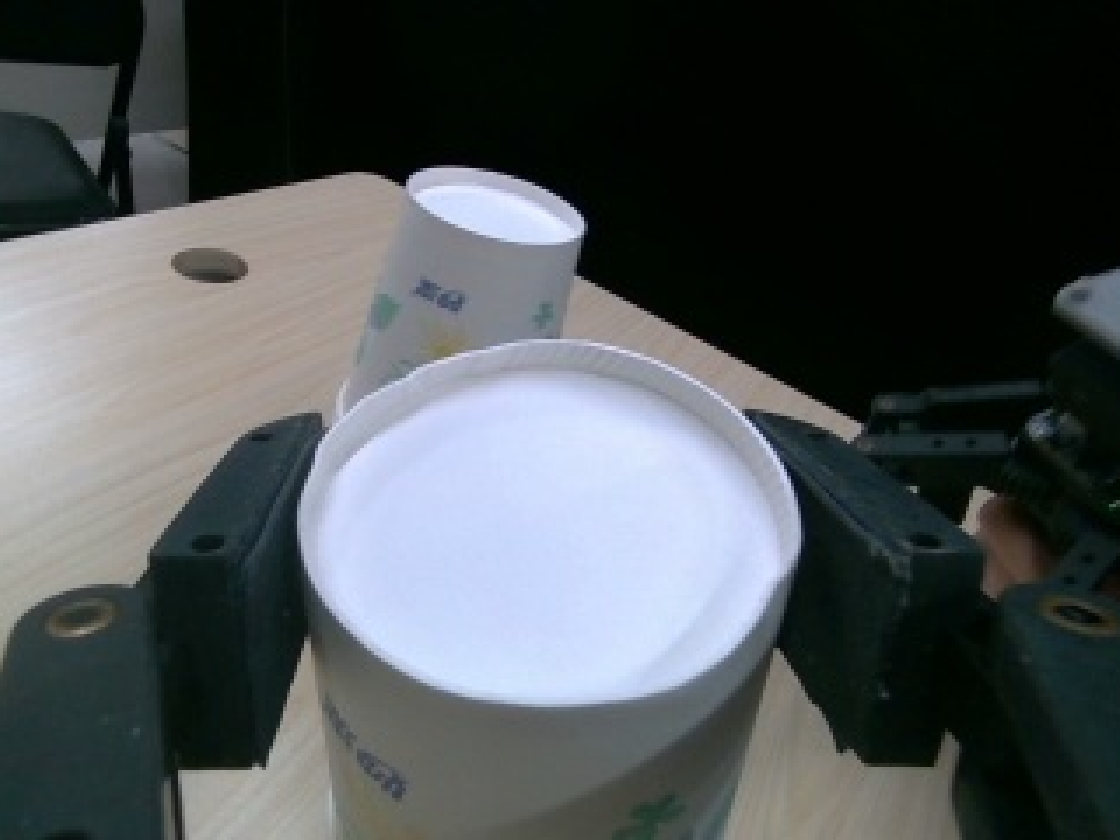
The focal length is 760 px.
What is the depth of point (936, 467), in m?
0.267
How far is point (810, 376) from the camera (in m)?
1.008
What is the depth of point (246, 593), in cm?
7.1
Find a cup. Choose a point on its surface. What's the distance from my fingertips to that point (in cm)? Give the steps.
Where the fingertips would meet: pixel (523, 470), depth ≈ 11.4 cm
Cup: pixel (547, 579), depth ≈ 8.0 cm
Forward = object depth - fingertip depth = 8.0 - 11.4 = -3.4 cm
Right of the fingertips ≈ 0.0 cm
Down from the fingertips ≈ 0.9 cm
Straight-line distance = √(forward² + right² + down²) = √((-3.4)² + 0.0² + 0.9²) = 3.5 cm
